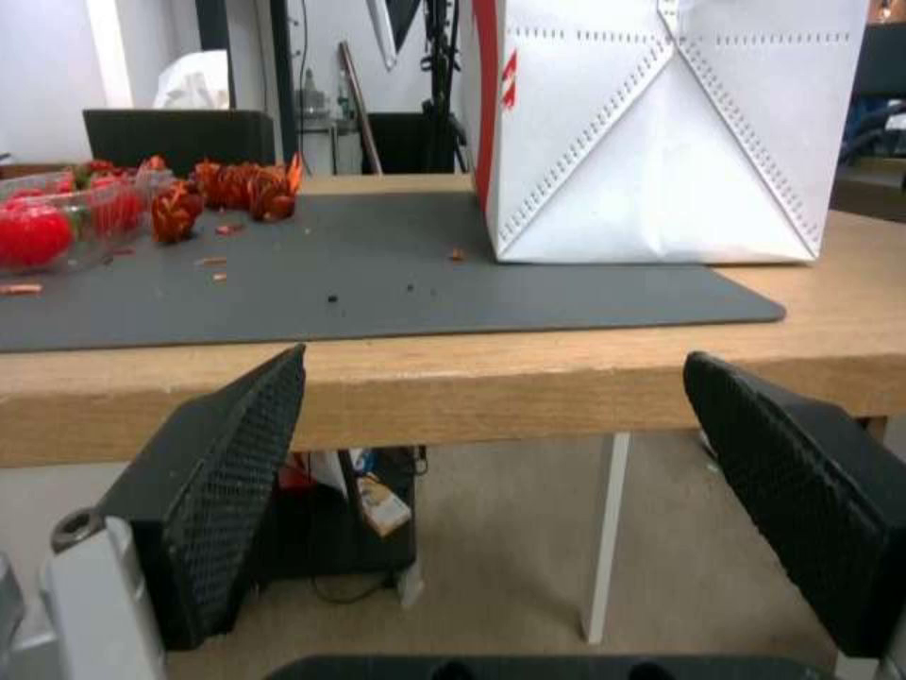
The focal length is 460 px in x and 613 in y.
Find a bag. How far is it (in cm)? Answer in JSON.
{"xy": [662, 142], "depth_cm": 25.8}
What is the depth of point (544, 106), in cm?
25.3
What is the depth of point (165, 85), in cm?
68.0
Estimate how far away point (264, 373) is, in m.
0.101
